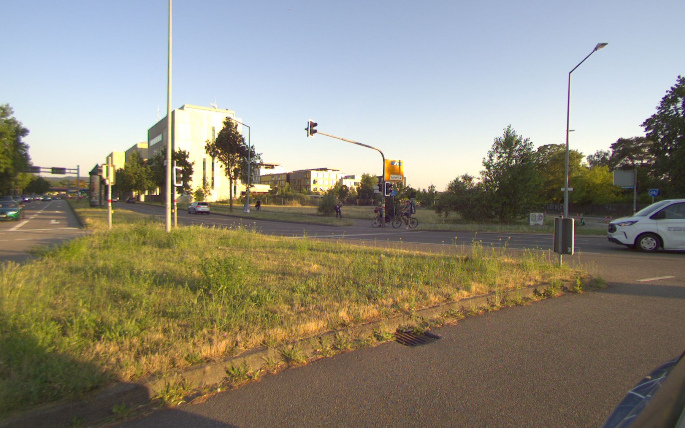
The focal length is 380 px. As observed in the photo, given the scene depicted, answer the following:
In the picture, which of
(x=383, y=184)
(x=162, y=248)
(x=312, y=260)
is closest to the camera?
(x=312, y=260)

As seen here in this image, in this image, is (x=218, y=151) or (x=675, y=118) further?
(x=675, y=118)

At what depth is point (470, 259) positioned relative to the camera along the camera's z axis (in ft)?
28.6

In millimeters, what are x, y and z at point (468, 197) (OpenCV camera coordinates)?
(10064, -1290, 30353)

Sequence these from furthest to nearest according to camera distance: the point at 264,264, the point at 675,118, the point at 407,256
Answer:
the point at 675,118, the point at 407,256, the point at 264,264

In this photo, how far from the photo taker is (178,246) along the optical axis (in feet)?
33.0

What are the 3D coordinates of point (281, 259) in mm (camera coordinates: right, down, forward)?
(-1359, 977, 8415)

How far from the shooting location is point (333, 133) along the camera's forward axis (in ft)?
74.9

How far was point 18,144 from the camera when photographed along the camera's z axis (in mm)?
48012

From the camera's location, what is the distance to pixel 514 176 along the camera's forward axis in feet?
99.7

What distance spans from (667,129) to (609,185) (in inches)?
502

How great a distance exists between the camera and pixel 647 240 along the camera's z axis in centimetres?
1359

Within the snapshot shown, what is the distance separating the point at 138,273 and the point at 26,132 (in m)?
56.5

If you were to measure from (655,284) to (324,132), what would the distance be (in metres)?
17.9

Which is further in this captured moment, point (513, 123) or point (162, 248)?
point (513, 123)

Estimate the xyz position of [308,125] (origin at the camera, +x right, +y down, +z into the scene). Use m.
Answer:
(-1.94, -4.88, 21.53)

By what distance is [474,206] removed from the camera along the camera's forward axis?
32.3 metres

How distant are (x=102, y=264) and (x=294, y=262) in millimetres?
3693

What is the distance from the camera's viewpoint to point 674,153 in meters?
50.6

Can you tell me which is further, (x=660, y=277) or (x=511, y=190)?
(x=511, y=190)

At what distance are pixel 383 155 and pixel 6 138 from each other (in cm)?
4725

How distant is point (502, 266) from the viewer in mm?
7899

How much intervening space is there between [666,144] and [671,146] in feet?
2.14
